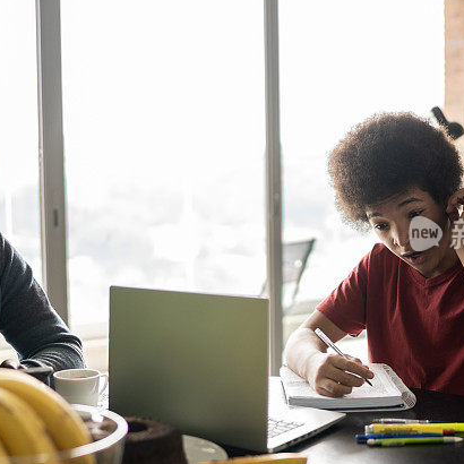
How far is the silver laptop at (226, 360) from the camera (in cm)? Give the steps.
Edge pixels: (107, 397), (344, 416)
Physical size parallel to the image plane ≈ 40.3 cm
Size in the image = √((344 − 107)² + (416 − 397)²) = 238 px
Focal length ≈ 770 px
Depth = focal length × physical size / size in the image = 770 × 40.3 / 238 = 130.4 cm
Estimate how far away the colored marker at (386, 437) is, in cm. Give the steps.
Edge pixels: (355, 437), (442, 437)
Physical size parallel to the image plane ≈ 15.1 cm
Size in the image = 442 − 355 = 87 px
Depth = focal length × physical size / size in the image = 770 × 15.1 / 87 = 133.6 cm
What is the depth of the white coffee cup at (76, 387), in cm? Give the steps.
Edge pixels: (53, 383), (107, 383)
Physical size parallel to the image plane ≈ 10.2 cm
Size in the image = 107 − 53 = 54 px
Depth = focal length × physical size / size in the image = 770 × 10.2 / 54 = 145.4 cm
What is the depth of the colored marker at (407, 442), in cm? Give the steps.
Edge pixels: (365, 443), (462, 440)
Physical size parallel to the image plane ≈ 16.7 cm
Size in the image = √((462 − 365)² + (443 − 440)²) = 97 px
Depth = focal length × physical size / size in the image = 770 × 16.7 / 97 = 132.6 cm
